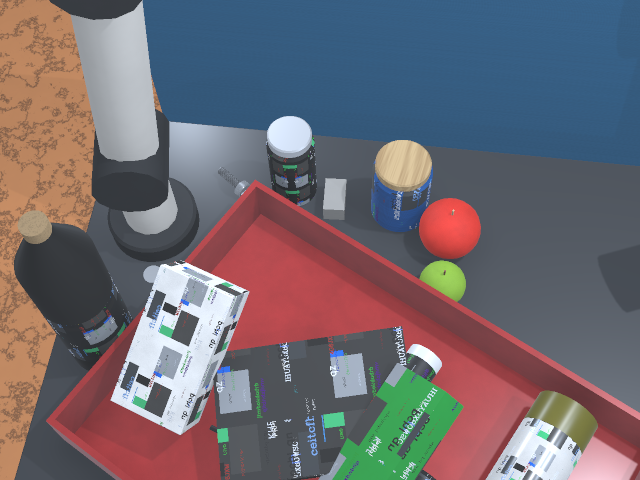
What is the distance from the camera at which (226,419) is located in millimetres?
1066

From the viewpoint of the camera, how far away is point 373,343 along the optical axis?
1076 millimetres

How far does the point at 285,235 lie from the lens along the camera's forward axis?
125.0 centimetres

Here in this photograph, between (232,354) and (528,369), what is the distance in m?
0.362

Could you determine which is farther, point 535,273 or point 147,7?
point 147,7

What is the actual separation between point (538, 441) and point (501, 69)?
61.4 centimetres

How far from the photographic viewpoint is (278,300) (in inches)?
47.41

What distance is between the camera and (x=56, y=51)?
2.573m

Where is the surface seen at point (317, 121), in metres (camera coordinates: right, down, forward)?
(-0.004, -0.206, 1.586)

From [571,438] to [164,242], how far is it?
0.567m

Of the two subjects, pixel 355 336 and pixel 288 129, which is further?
pixel 288 129

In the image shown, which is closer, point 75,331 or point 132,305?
point 75,331

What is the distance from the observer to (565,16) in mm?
1285

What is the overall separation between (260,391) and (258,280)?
0.192 metres

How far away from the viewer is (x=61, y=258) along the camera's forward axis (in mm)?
943

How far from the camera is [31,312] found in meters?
2.191

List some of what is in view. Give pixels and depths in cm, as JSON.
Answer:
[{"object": "bolt", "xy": [234, 181], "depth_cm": 127.7}, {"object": "jar", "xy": [401, 185], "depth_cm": 114.8}]

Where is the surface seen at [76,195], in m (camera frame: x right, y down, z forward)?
(-0.624, -0.114, 2.345)
